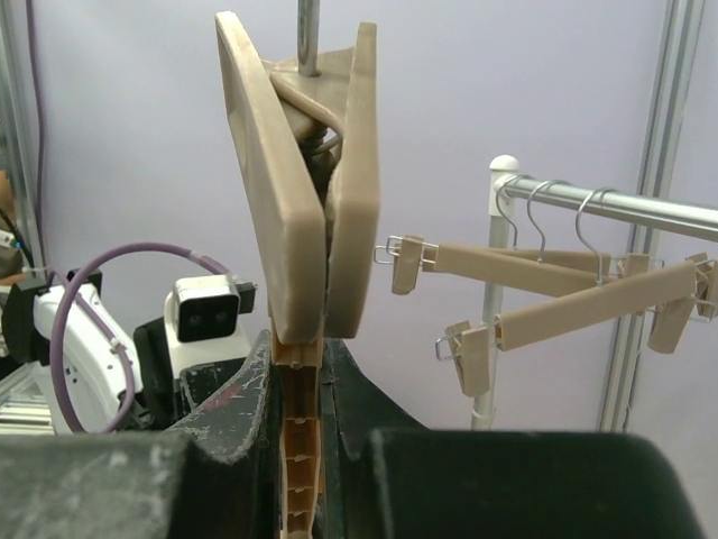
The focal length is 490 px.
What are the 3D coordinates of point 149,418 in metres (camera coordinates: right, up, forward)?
(-0.182, -0.129, 0.406)

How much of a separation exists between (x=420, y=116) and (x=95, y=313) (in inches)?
21.39

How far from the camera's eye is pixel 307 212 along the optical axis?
0.263 feet

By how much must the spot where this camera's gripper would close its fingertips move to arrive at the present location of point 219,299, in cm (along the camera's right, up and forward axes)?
(-8.0, 0.1, 17.5)

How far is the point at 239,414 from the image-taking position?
0.265ft

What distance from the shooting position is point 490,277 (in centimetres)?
48.2

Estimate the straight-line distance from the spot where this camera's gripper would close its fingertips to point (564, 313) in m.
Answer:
0.30

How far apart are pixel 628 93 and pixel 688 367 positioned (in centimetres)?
41.2

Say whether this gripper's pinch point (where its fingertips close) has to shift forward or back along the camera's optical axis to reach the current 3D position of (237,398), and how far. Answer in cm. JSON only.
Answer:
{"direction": "back", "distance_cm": 5.9}

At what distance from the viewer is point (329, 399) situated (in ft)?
0.30

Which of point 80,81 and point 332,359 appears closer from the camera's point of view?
point 332,359

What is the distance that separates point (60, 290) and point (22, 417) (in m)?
0.68

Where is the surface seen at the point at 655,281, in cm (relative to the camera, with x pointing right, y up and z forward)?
(24.4, -1.0, 41.6)

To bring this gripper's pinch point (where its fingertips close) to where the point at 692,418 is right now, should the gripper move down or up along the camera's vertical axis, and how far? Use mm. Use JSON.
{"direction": "down", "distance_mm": 192}

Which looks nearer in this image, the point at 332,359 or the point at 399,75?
the point at 332,359

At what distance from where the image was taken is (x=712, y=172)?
2.276ft

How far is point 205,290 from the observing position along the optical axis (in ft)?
1.05

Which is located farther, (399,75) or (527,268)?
(399,75)

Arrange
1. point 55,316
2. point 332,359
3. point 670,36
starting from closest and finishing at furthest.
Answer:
point 332,359 → point 55,316 → point 670,36

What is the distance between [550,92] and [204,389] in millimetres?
685

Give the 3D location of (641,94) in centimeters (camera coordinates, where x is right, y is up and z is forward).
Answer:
(41.8, 26.0, 75.1)

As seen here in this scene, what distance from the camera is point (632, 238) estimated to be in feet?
2.66

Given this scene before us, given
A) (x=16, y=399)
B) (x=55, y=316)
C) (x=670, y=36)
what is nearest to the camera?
(x=55, y=316)

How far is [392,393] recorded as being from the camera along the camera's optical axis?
0.90 metres

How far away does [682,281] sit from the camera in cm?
42.6

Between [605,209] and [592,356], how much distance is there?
584 millimetres

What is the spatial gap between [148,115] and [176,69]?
0.09 metres
